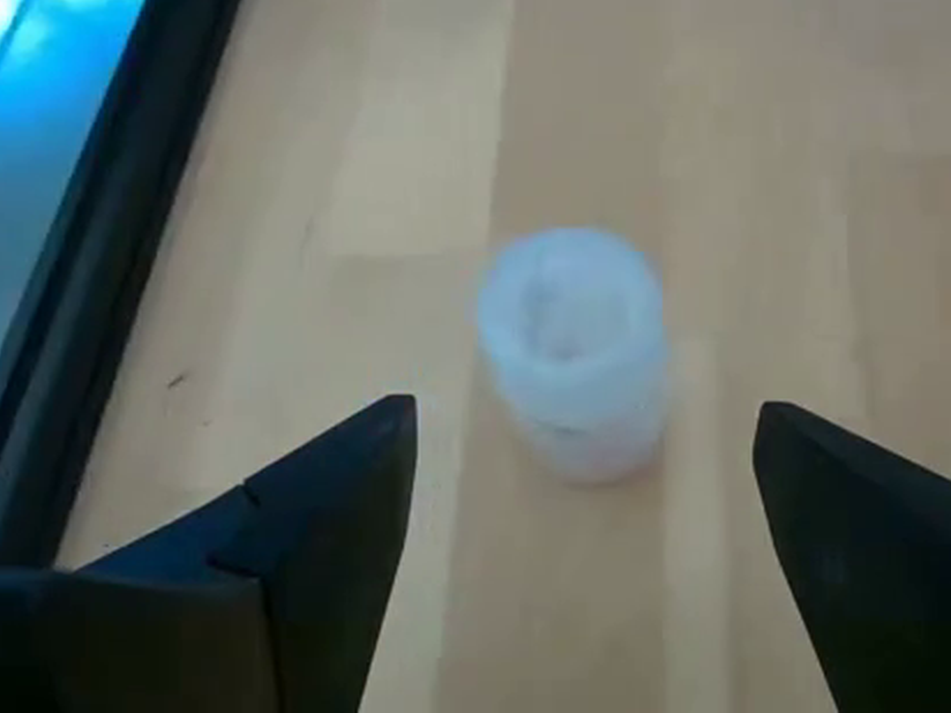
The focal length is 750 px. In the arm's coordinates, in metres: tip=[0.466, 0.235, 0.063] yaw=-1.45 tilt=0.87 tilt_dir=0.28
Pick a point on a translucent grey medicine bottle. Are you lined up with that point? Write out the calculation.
Translucent grey medicine bottle: pixel (571, 351)
Spot straight below the gripper: (621, 531)
Offset right in the image ≈ -0.003 m
Offset up in the image ≈ 0.015 m
Image right, in the arm's axes = (cos(yaw), sin(yaw)) = (cos(-1.45), sin(-1.45)) = (0.121, -0.993)
Image up, in the arm's axes = (-sin(yaw), cos(yaw)) = (0.993, 0.121)
Move = offset right × image right + offset up × image up = -0.003 × (0.121, -0.993) + 0.015 × (0.993, 0.121) = (0.015, 0.005) m
Goal = tip + move = (0.466, 0.235) + (0.015, 0.005) = (0.481, 0.240) m
Length of the move = √(0.015² + 0.005²) = 0.016 m
Lined up (within 0.02 m)? 0.016 < 0.02, so yes
